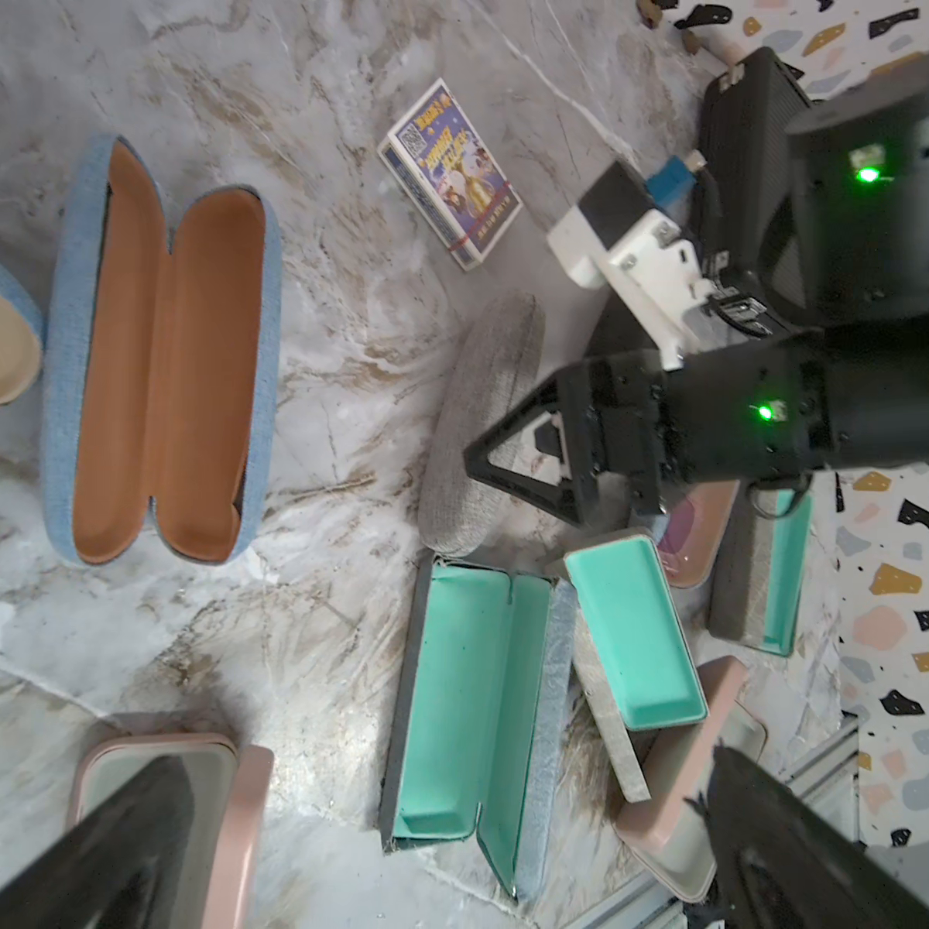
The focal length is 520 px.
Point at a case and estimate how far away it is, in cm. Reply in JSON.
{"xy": [485, 675], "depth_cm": 33.9}
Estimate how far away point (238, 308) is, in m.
0.23
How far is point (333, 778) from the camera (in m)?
0.30
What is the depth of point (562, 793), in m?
0.40
